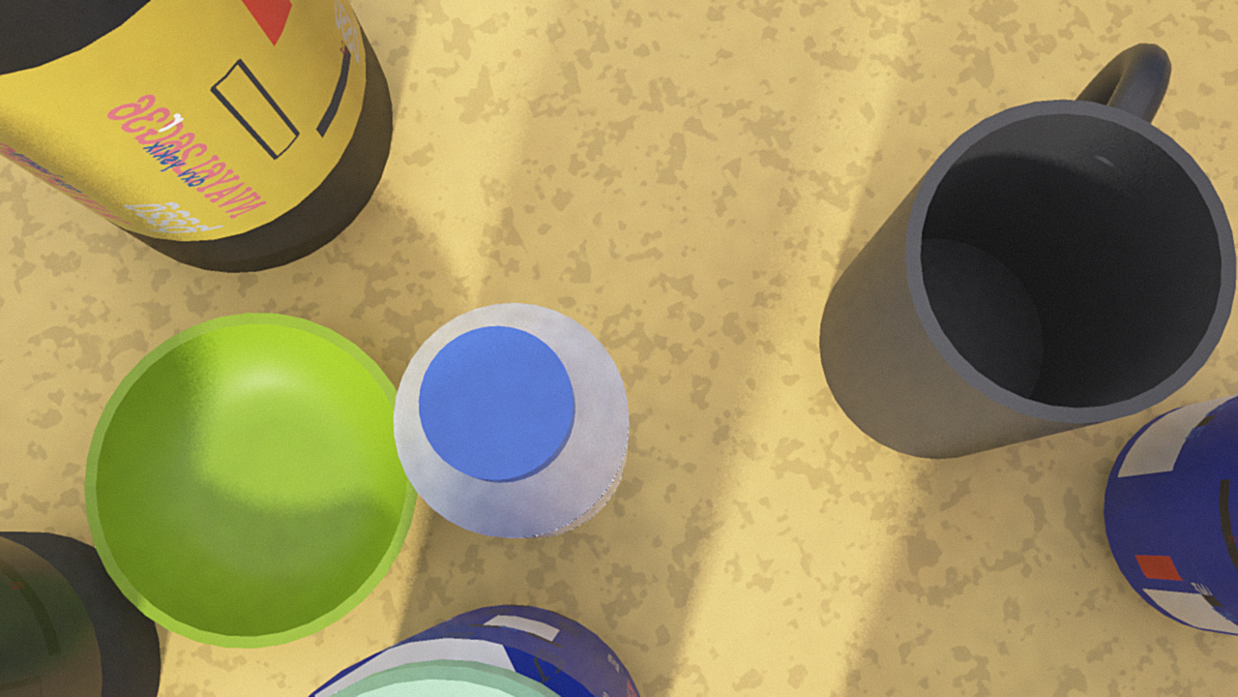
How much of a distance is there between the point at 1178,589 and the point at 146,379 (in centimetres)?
27.0

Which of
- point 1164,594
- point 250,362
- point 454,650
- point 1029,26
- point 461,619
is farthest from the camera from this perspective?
point 1029,26

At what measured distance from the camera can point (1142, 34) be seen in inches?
14.71

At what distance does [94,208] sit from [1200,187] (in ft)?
0.81

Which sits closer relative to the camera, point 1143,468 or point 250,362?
point 1143,468

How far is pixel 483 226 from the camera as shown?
0.37 m

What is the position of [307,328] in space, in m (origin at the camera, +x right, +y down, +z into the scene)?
(-0.083, -0.005, 0.335)

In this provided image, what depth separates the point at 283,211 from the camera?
32.4 cm

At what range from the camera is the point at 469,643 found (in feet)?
0.74

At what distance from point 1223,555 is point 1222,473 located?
0.02m

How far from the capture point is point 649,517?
35.3 centimetres

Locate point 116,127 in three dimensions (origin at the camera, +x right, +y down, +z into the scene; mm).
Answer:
(-96, -42, 242)

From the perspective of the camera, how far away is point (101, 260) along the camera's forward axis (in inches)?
14.35

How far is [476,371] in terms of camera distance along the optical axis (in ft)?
0.81

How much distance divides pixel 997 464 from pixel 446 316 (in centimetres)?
16.1

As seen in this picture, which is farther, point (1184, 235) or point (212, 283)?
point (212, 283)

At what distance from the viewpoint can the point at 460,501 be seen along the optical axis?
0.27 m
